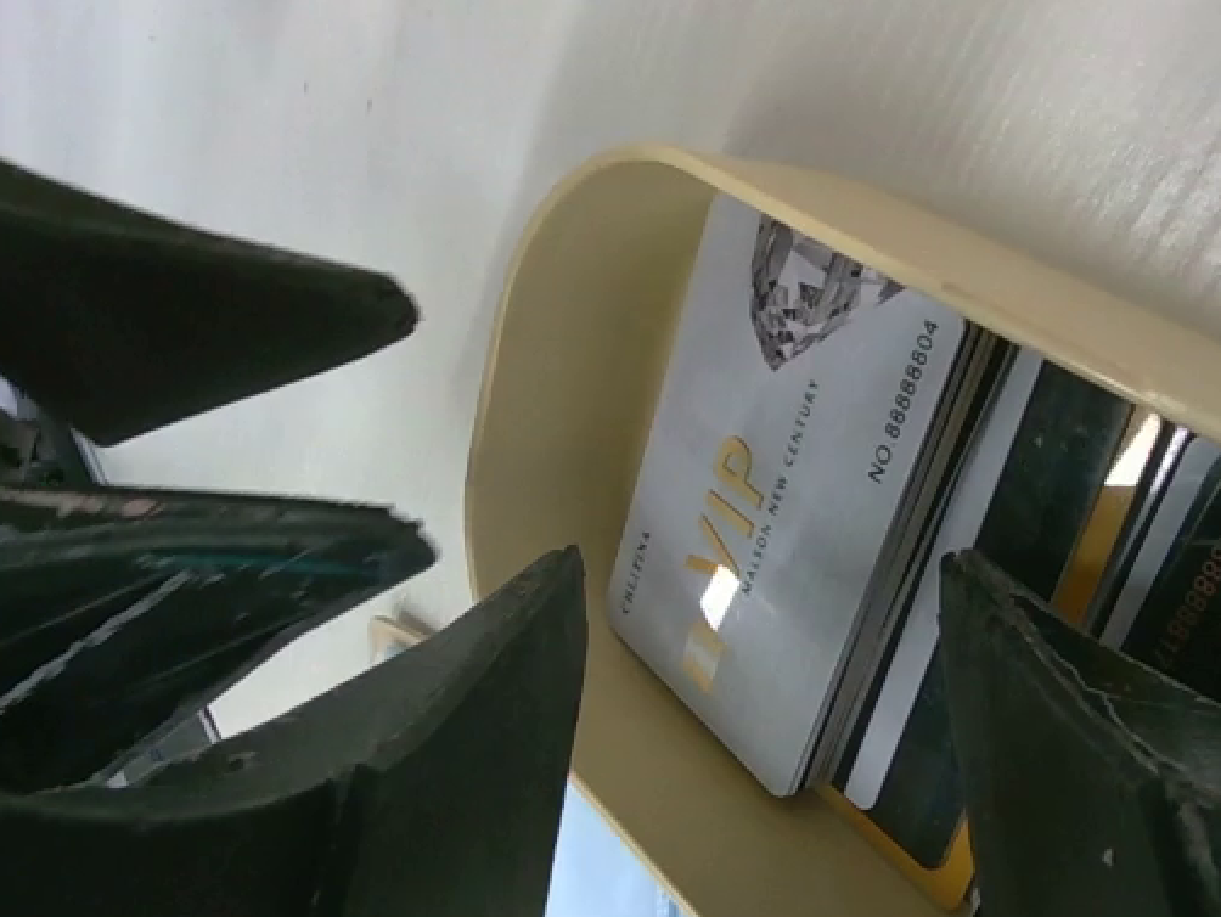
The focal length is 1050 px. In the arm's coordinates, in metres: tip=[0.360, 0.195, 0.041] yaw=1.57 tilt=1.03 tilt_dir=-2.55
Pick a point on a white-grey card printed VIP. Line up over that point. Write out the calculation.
White-grey card printed VIP: at (816, 349)
Going straight down, the gripper lands at: (826, 554)
Offset right in the picture ≈ -0.002 m
Offset up in the picture ≈ 0.031 m
Picture right, in the arm's axes = (cos(yaw), sin(yaw)) = (cos(1.57), sin(1.57)) = (0.001, 1.000)
Picture up, in the arm's axes = (-sin(yaw), cos(yaw)) = (-1.000, 0.001)
Move = offset right × picture right + offset up × picture up = -0.002 × (0.001, 1.000) + 0.031 × (-1.000, 0.001) = (-0.031, -0.002) m
Target = tip + move = (0.360, 0.195) + (-0.031, -0.002) = (0.329, 0.193) m
Distance to move = √((-0.031)² + (-0.002)²) = 0.031 m
Lined up to begin with (within 0.02 m)? 0.031 ≥ 0.02, so no
